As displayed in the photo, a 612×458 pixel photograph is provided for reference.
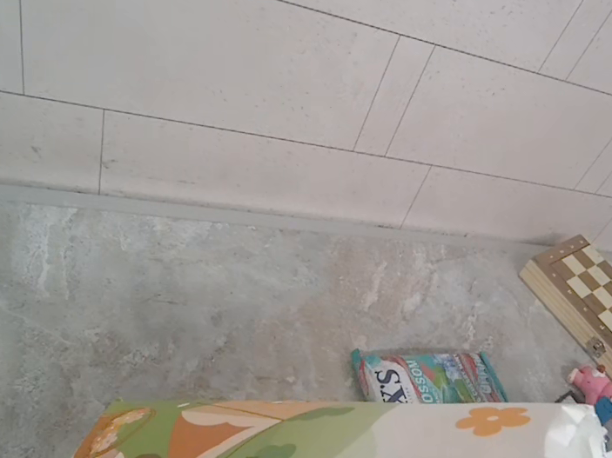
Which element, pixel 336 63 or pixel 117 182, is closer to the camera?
pixel 336 63

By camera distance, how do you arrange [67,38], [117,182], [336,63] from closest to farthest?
[67,38] < [336,63] < [117,182]

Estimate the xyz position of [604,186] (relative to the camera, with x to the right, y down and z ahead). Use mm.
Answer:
(388, -49, 727)

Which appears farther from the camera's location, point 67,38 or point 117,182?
point 117,182

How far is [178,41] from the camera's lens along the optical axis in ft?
1.669

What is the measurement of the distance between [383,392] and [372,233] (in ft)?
0.667

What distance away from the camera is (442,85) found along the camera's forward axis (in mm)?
582

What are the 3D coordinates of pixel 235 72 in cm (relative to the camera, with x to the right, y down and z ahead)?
(-5.8, -12.3, 53.6)

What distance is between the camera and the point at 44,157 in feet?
1.837

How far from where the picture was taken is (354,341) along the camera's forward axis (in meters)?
0.534

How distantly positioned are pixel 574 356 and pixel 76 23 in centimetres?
56.3

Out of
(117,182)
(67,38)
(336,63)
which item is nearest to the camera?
(67,38)

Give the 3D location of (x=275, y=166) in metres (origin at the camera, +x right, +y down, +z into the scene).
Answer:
(-0.028, -0.055, 0.614)

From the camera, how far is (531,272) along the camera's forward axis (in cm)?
67.4

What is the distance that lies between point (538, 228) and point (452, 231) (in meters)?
0.129

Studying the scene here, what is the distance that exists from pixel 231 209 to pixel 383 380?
246 millimetres

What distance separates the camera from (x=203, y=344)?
48.5 cm

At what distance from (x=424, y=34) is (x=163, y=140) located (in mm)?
256

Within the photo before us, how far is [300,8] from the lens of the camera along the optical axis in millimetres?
508

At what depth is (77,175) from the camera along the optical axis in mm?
579

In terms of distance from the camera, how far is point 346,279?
58.9 centimetres

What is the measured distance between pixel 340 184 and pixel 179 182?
0.168 m
